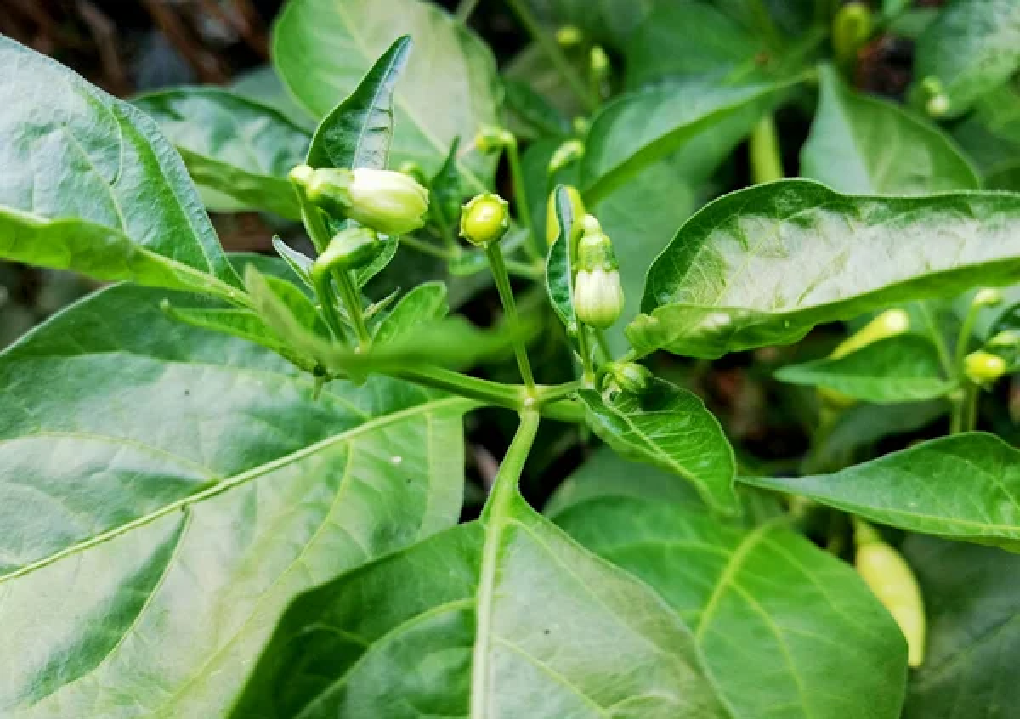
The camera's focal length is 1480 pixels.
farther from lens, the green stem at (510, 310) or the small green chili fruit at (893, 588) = The small green chili fruit
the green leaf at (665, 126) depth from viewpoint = 21.9 cm
